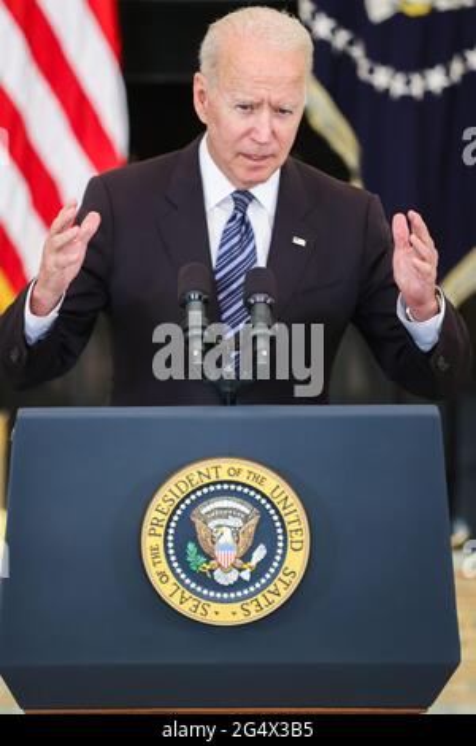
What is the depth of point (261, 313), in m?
7.84
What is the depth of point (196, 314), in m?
7.83
